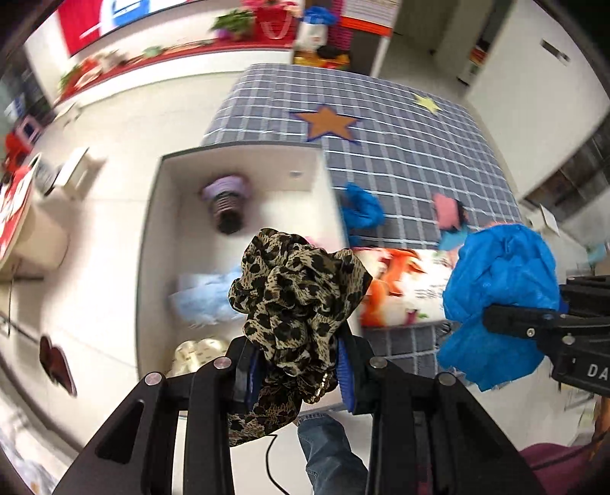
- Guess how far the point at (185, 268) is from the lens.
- 29.1 cm
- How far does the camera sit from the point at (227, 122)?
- 39.2 cm
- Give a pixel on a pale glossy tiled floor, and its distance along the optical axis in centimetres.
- (126, 114), 114.3 cm
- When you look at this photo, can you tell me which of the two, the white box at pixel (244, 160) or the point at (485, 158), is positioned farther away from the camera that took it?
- the point at (485, 158)
